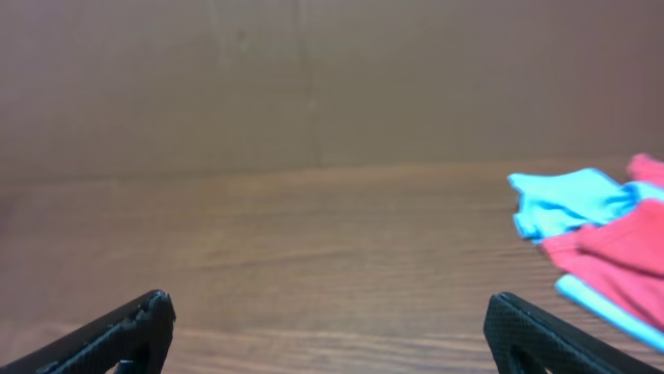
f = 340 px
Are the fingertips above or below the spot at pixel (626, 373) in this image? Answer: above
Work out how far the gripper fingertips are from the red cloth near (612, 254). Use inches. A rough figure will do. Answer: approx 14 inches
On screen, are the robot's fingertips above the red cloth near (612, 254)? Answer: no
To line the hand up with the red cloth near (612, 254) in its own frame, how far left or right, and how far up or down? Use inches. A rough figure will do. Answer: right: 11 inches and down: 5 inches
